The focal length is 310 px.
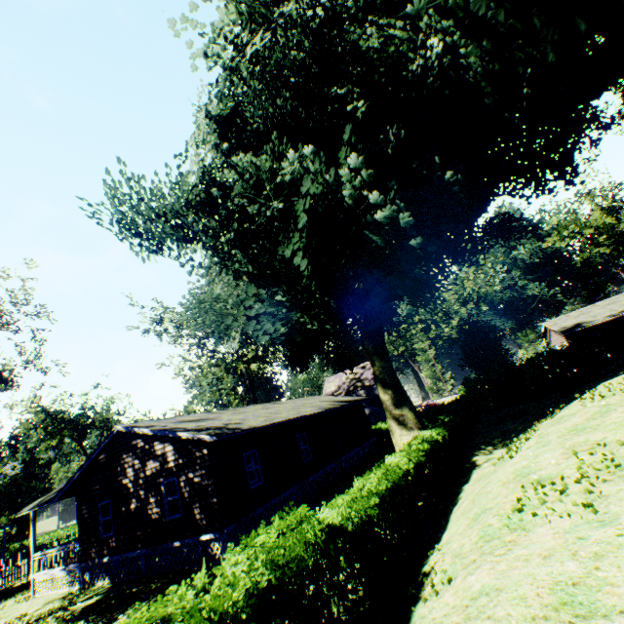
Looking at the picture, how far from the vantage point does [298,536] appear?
5.41 m

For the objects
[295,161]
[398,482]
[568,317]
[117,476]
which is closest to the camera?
[398,482]

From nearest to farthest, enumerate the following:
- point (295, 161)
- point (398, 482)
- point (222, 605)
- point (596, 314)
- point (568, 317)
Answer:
point (222, 605) < point (398, 482) < point (295, 161) < point (596, 314) < point (568, 317)

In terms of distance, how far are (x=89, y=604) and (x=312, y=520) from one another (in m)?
14.0

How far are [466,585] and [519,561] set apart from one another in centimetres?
90

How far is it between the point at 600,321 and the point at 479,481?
35.3 meters

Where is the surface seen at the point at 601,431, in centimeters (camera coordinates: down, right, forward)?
(258, 624, 673)

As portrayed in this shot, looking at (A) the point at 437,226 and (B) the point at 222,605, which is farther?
(A) the point at 437,226

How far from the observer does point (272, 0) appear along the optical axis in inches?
441

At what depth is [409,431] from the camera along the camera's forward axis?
17.5 meters

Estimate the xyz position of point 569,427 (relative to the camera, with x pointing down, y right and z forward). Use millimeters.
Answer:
(2868, 6403, 7746)

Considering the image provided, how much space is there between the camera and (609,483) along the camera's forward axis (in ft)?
15.9

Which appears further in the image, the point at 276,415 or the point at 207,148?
the point at 276,415

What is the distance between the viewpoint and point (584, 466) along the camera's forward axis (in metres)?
5.69

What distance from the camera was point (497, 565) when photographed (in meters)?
4.55

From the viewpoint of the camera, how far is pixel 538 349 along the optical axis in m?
71.6

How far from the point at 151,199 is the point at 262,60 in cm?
788

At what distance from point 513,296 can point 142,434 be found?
288 feet

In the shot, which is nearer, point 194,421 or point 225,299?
point 194,421

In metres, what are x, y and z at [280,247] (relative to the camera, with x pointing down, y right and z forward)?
(-3.57, -1.74, 17.17)

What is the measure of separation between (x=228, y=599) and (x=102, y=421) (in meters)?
57.4

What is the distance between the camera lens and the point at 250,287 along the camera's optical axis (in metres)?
18.3

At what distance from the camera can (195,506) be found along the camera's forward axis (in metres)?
13.1
